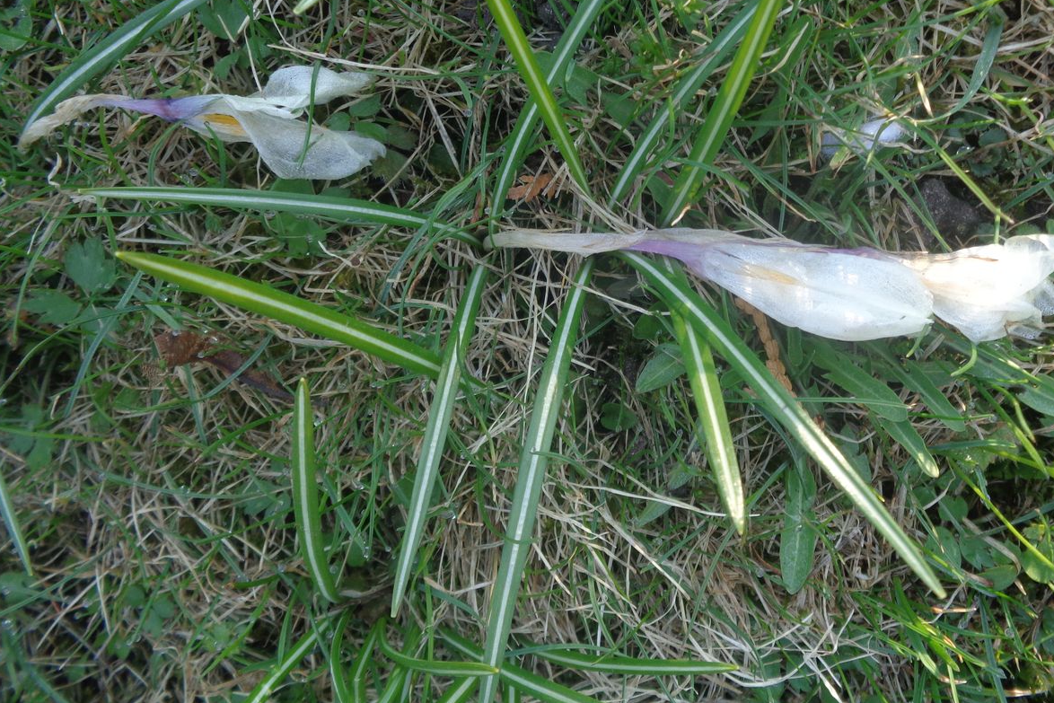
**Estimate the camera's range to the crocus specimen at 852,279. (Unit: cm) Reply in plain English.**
From the lens, the crocus specimen at 852,279 is about 20.2 centimetres away.

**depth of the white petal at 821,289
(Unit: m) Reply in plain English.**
Relative to the camera, the white petal at 821,289 sits at a depth of 0.201 metres.

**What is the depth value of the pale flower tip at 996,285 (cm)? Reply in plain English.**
Relative to the camera, the pale flower tip at 996,285 sits at a depth of 20.8 centimetres.

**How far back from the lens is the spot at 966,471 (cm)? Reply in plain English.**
The z-distance from the camera to the spot at 966,471 is 25.2 centimetres.

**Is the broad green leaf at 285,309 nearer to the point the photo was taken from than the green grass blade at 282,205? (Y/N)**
Y

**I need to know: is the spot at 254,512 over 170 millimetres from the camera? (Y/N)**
Y

